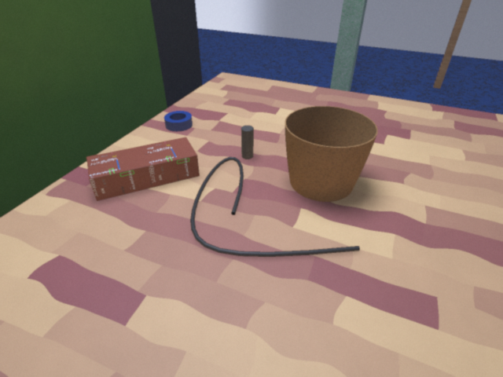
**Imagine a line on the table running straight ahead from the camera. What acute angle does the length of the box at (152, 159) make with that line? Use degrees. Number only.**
65

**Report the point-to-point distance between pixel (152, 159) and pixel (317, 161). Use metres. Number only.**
0.234

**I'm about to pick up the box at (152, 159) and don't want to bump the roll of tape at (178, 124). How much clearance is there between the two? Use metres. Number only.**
0.096

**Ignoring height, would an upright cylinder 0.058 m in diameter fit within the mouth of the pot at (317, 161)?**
yes

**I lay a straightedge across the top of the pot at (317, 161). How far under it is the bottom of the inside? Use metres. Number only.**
0.090

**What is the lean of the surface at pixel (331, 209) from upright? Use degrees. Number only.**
90

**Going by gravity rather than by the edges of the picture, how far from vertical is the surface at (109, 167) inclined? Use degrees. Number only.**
90

